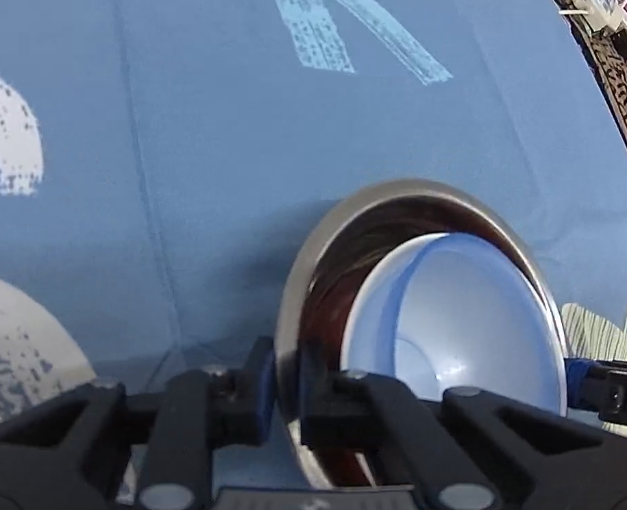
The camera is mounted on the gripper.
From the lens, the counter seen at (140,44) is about 8.4 inches away.
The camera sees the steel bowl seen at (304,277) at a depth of 6.0 inches.
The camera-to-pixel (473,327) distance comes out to 7.2 inches.
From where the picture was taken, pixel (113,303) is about 6.9 inches away.
